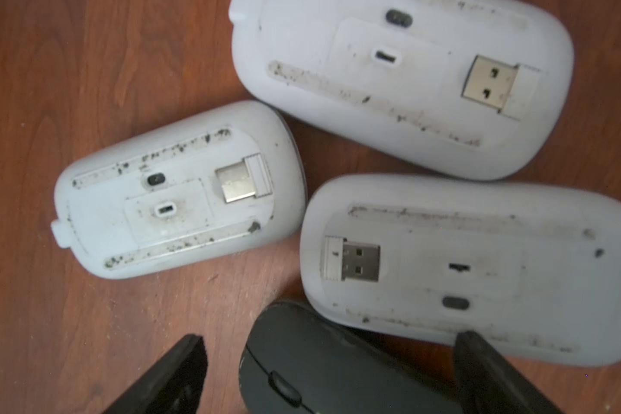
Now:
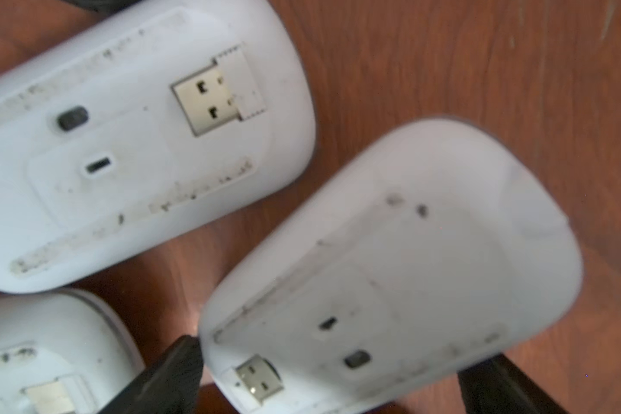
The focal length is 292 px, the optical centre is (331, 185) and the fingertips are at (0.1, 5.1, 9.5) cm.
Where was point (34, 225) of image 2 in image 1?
[311, 53]
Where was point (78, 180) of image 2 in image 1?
[365, 53]
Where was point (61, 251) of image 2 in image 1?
[310, 83]
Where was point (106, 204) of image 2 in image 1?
[367, 83]
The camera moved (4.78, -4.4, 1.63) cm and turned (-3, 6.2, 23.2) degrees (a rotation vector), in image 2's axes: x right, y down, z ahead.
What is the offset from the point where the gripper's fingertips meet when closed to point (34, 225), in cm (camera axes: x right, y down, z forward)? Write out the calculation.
Same point in image 1: (311, 53)
Lens distortion: small
With the camera's turn undone = (311, 53) rotated by (3, -6.2, -23.2) degrees = (222, 57)
Parallax in x = 222 - 34 = 188 px
Pixels from centre = 222 - 331 = -109 px
Depth = (focal length * move right - pixels from centre * move ahead) / parallax = (292 * 4.78 - (-109) * 1.63) / 188 = (1395.76 - (-177.67)) / 188 = 1573.43 / 188 = 8.4 cm
Right of the camera = (x - centre x) * depth / focal length = (34 - 331) * 8.4 / 292 = -8.5 cm
Down from the camera = (y - centre y) * depth / focal length = (225 - 185) * 8.4 / 292 = 1.2 cm
Offset = (right, down, depth) - fingertips = (-8.5, 1.2, 8.4) - (0.1, 5.1, 9.5) = (-8.6, -3.9, -1.1) cm
Would closing now pinch that exact spot? no
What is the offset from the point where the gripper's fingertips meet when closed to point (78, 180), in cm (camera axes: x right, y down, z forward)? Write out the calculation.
Same point in image 1: (365, 53)
Lens distortion: small
With the camera's turn undone = (365, 53) rotated by (3, -6.2, -23.2) degrees = (275, 38)
Parallax in x = 275 - 78 = 197 px
Pixels from centre = 275 - 331 = -56 px
Depth = (focal length * move right - pixels from centre * move ahead) / parallax = (292 * 4.78 - (-56) * 1.63) / 197 = (1395.76 - (-91.28)) / 197 = 1487.04 / 197 = 7.5 cm
Right of the camera = (x - centre x) * depth / focal length = (78 - 331) * 7.5 / 292 = -6.5 cm
Down from the camera = (y - centre y) * depth / focal length = (180 - 185) * 7.5 / 292 = -0.1 cm
Offset = (right, down, depth) - fingertips = (-6.5, -0.1, 7.5) - (0.1, 5.1, 9.5) = (-6.6, -5.2, -2.0) cm
Would closing now pinch that exact spot? no
